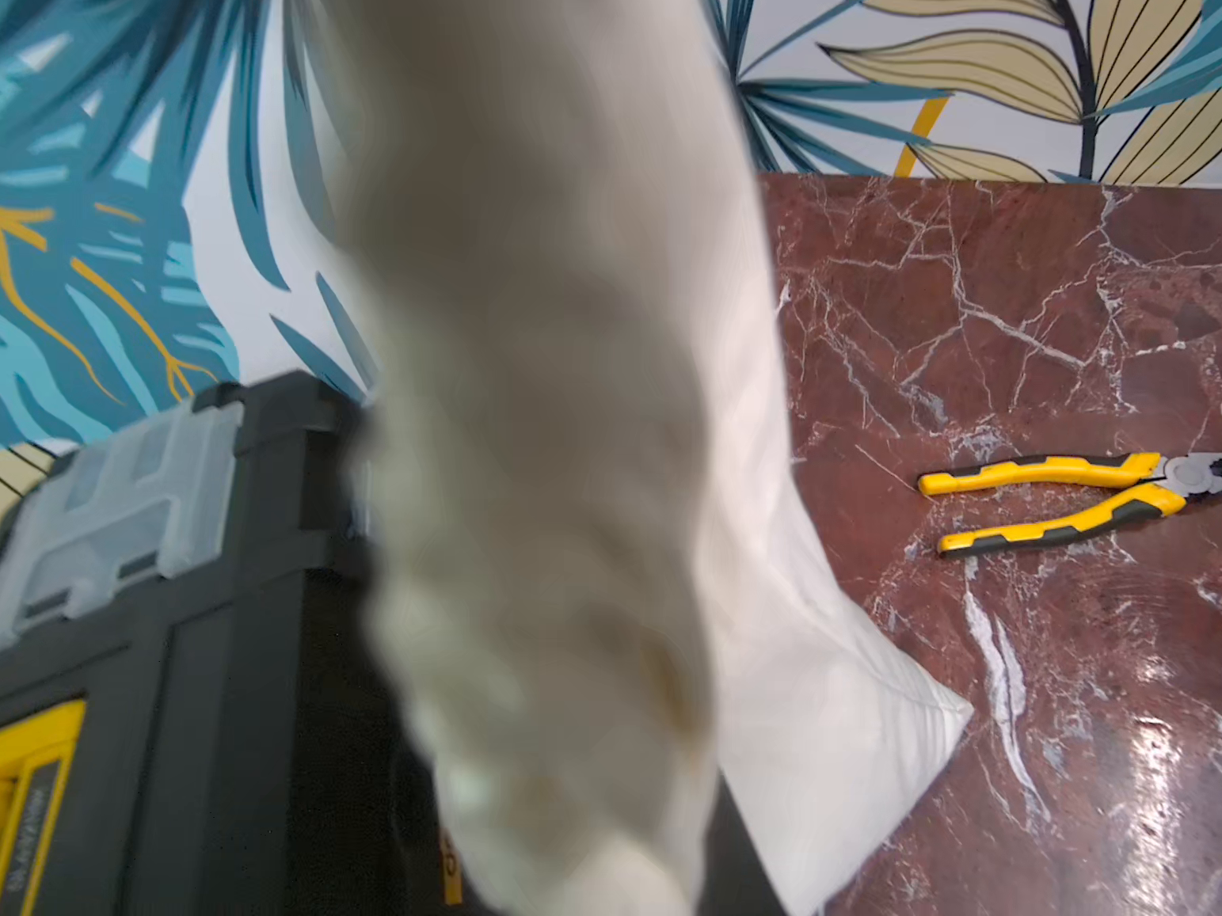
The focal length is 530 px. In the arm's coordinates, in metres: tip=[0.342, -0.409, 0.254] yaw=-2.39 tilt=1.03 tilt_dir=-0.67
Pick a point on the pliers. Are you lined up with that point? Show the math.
Pliers: pixel (1165, 482)
Spot straight below the gripper: (748, 770)
Gap right in the image ~ 0.244 m
Gap up in the image ~ 0.126 m
Image right, in the arm's axes = (cos(yaw), sin(yaw)) = (cos(-2.39), sin(-2.39)) = (-0.731, -0.683)
Image up, in the arm's axes = (-sin(yaw), cos(yaw)) = (0.683, -0.731)
Move = gap right * image right + gap up * image up = 0.244 * (-0.731, -0.683) + 0.126 * (0.683, -0.731) = (-0.092, -0.259) m
Target = tip + move = (0.342, -0.409) + (-0.092, -0.259) = (0.250, -0.668) m
Distance to move = sqrt((-0.092)**2 + (-0.259)**2) = 0.275 m
Lined up (within 0.02 m)? 0.275 >= 0.02, so no
